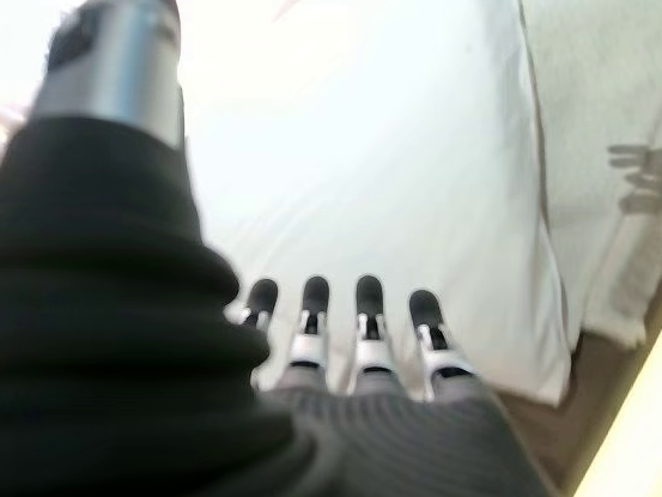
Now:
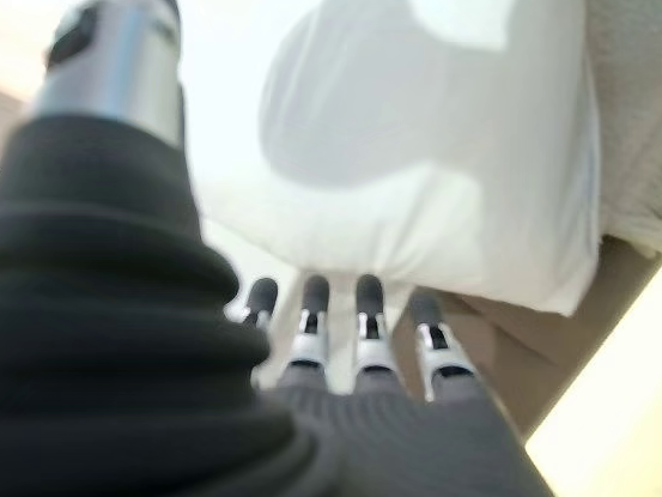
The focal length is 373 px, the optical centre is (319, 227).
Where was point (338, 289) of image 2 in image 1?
hidden
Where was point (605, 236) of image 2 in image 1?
[586, 331]
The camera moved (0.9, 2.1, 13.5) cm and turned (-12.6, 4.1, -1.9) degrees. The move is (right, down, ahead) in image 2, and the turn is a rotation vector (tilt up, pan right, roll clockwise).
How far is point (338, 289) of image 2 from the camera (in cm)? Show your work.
Match in image 1: hidden, so can't triangulate
Depth ~ 38.8 cm
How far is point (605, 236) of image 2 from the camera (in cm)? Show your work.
Match in image 1: (586, 331)
Lens distortion: too large to triangulate
Depth ~ 38.0 cm
